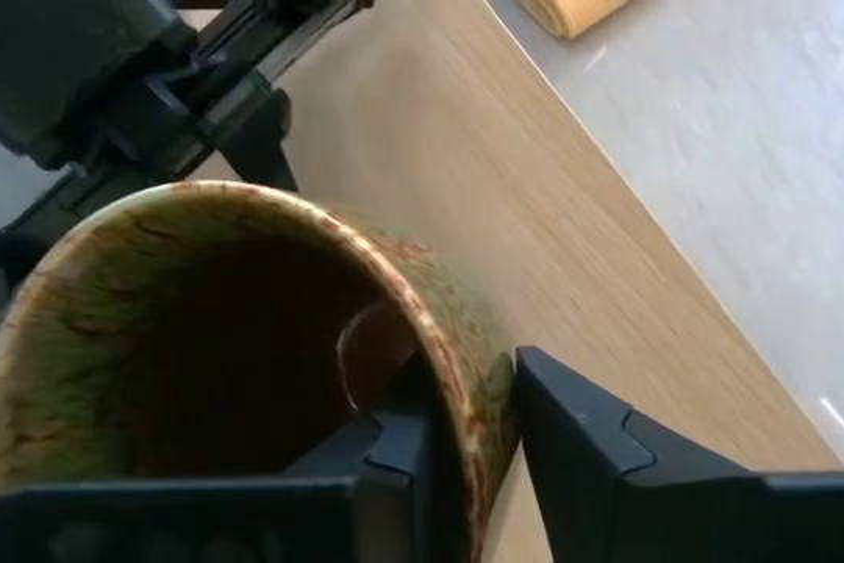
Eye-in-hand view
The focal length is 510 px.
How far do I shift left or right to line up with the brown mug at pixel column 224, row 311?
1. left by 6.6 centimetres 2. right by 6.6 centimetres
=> 1
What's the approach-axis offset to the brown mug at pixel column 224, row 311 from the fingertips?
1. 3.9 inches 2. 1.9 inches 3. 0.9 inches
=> 3
